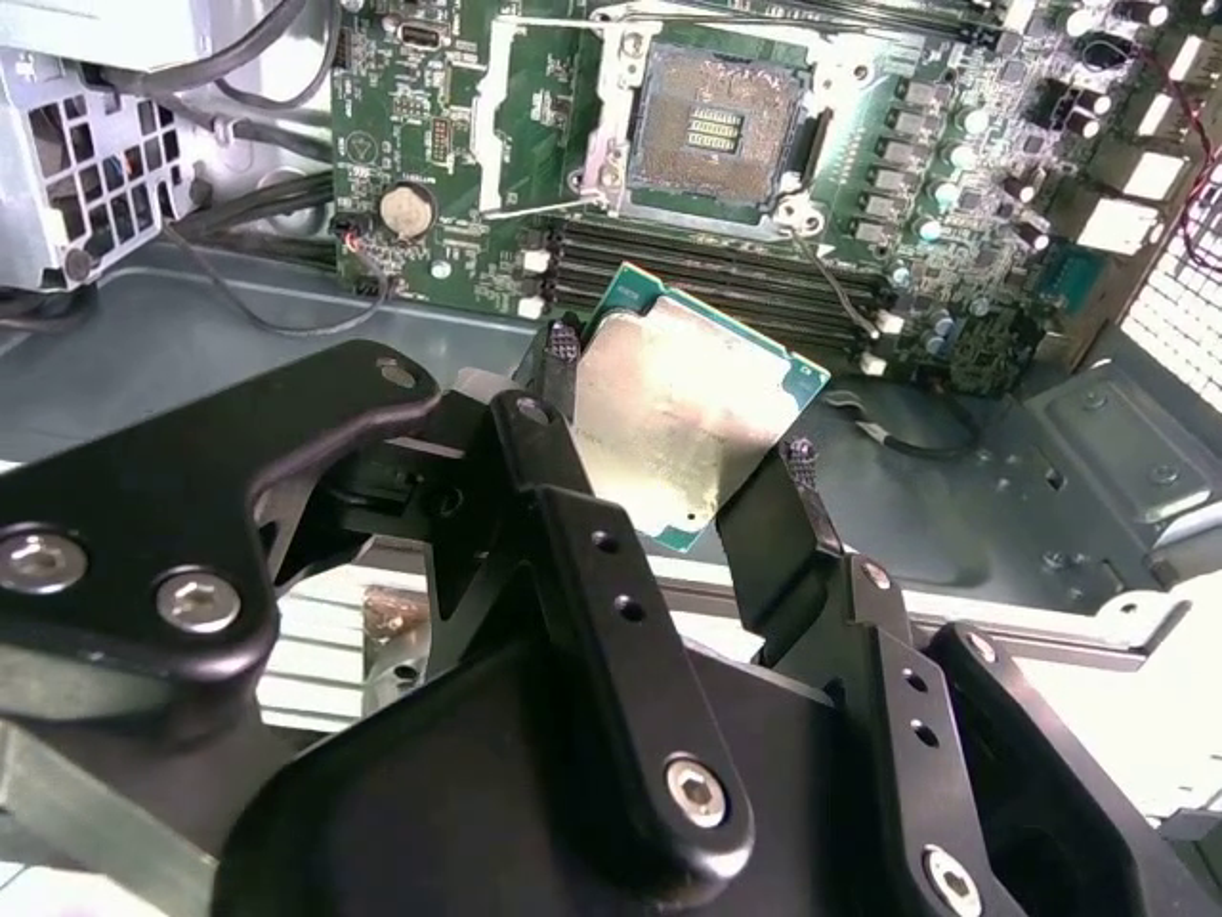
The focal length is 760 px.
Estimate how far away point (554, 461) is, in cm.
10.8
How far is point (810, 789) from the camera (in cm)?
7.7
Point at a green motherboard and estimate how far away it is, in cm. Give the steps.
Location: (927, 163)
Edges: (337, 196), (1169, 196)
Span in the image = 1169 - 337 = 832 px
Physical span ≈ 30.9 cm
Distance from the camera = focal length · physical span / span in the image = 760 · 30.9 / 832 = 28.2 cm
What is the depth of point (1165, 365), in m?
0.260
